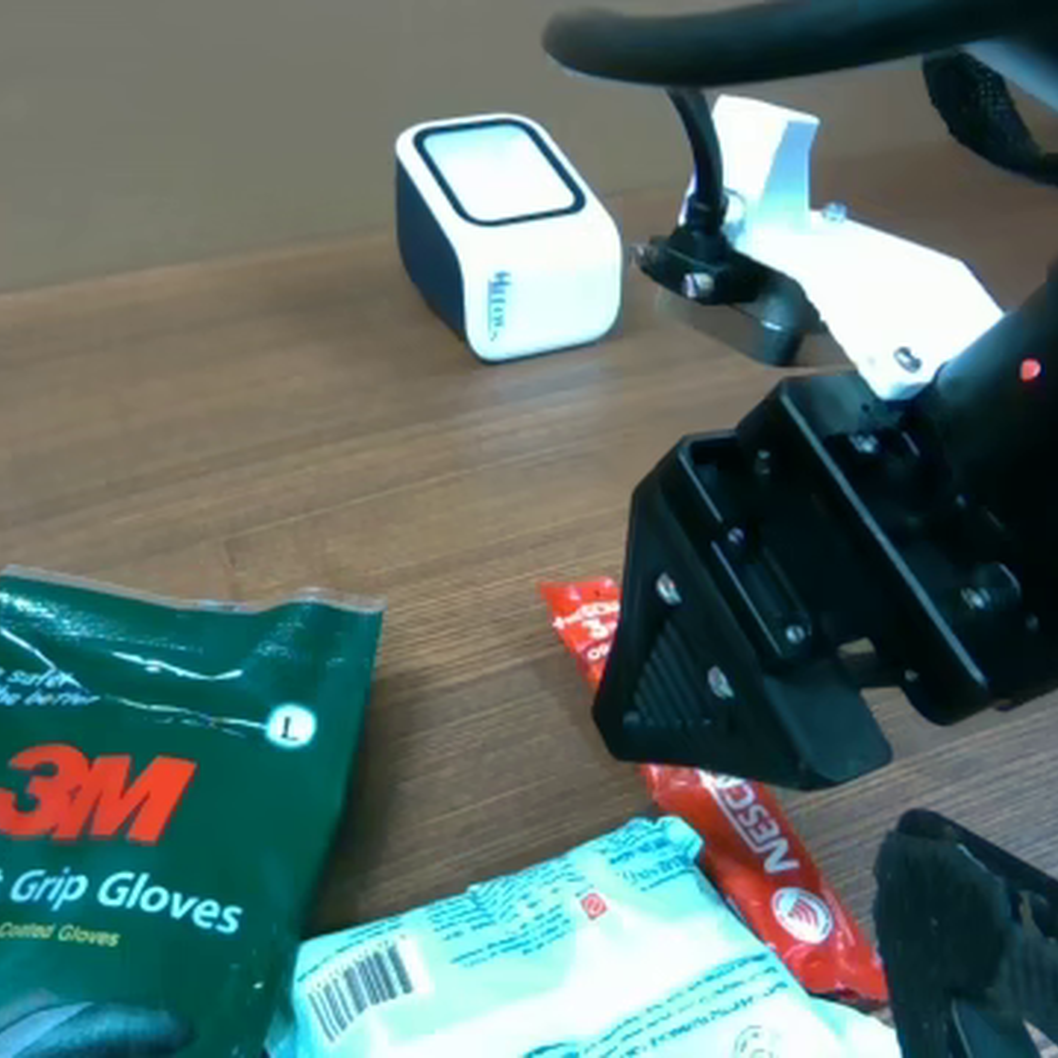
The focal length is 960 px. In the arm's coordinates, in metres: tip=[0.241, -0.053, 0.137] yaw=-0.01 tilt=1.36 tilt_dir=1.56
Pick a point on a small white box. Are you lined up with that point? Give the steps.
Small white box: at (509, 236)
Where the gripper would land if lowered straight down: below the picture
Error right in the picture ≈ 0.054 m
Error up in the picture ≈ 0.397 m
Picture right, in the arm's axes = (cos(yaw), sin(yaw)) = (cos(-0.01), sin(-0.01)) = (1.000, -0.010)
Picture up, in the arm's axes = (-sin(yaw), cos(yaw)) = (0.010, 1.000)
Move = error right × picture right + error up × picture up = 0.054 × (1.000, -0.010) + 0.397 × (0.010, 1.000) = (0.058, 0.396) m
Goal = tip + move = (0.241, -0.053) + (0.058, 0.396) = (0.299, 0.343) m
Distance to move = √(0.058² + 0.396²) = 0.400 m
Lined up (within 0.02 m)? 0.400 ≥ 0.02, so no
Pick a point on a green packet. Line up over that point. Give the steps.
Green packet: at (104, 794)
Where the gripper would land if lowered straight down: below the picture
Error right in the picture ≈ -0.081 m
Error up in the picture ≈ 0.106 m
Picture right, in the arm's axes = (cos(yaw), sin(yaw)) = (cos(-0.01), sin(-0.01)) = (1.000, -0.010)
Picture up, in the arm's axes = (-sin(yaw), cos(yaw)) = (0.010, 1.000)
Move = error right × picture right + error up × picture up = -0.081 × (1.000, -0.010) + 0.106 × (0.010, 1.000) = (-0.080, 0.107) m
Goal = tip + move = (0.241, -0.053) + (-0.080, 0.107) = (0.161, 0.054) m
Distance to move = √((-0.080)² + 0.107²) = 0.134 m
Lined up already (within 0.02 m)? 0.134 ≥ 0.02, so no
